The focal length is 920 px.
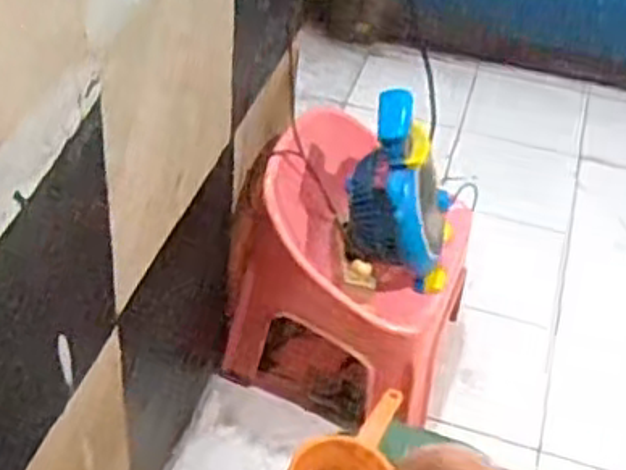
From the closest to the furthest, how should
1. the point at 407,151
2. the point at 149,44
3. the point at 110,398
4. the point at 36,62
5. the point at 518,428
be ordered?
the point at 36,62 → the point at 149,44 → the point at 110,398 → the point at 407,151 → the point at 518,428

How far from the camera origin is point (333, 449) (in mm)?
1203

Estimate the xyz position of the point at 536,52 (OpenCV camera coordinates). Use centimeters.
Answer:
(59.8, -48.9, 250.8)

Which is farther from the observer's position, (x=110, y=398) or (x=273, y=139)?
(x=273, y=139)

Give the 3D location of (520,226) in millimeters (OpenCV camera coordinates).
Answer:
(453, -18, 2050)

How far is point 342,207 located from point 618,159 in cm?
97.3

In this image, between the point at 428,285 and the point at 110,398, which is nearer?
the point at 110,398

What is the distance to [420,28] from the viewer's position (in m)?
2.390

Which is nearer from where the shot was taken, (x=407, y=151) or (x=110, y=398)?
(x=110, y=398)

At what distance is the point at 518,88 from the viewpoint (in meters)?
2.493

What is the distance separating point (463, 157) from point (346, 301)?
764 millimetres

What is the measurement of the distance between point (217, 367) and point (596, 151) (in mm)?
1152

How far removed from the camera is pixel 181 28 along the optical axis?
1034mm

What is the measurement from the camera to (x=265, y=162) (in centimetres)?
147.0

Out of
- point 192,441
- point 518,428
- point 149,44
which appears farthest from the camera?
point 518,428

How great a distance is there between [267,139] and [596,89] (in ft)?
4.444

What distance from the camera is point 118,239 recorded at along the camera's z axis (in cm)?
125.7

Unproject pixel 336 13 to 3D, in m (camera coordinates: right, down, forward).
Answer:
(0.058, -0.554, 2.317)

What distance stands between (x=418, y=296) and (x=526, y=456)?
0.371 metres

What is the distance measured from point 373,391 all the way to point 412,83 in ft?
3.409

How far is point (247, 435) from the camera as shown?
5.355 feet

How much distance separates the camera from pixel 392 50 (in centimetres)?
241.9

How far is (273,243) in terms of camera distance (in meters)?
1.435
